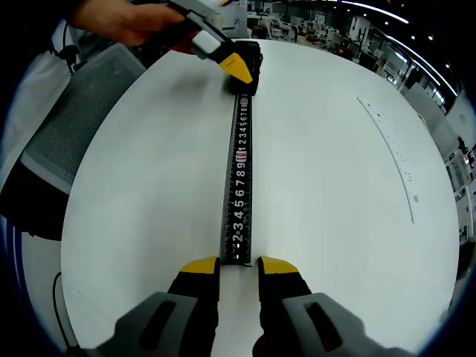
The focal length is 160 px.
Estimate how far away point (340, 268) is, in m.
0.118
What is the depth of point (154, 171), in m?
0.165
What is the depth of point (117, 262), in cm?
11.7
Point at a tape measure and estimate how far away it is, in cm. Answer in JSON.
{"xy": [235, 251], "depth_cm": 11.7}
